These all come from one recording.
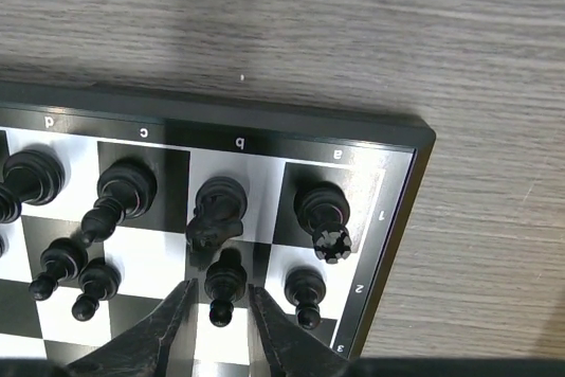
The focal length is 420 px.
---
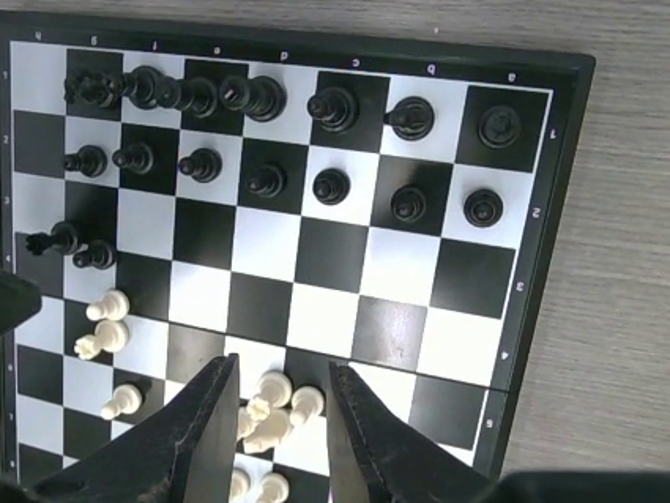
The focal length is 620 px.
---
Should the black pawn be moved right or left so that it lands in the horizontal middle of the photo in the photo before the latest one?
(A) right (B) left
A
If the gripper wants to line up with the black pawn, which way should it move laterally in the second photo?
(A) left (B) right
A
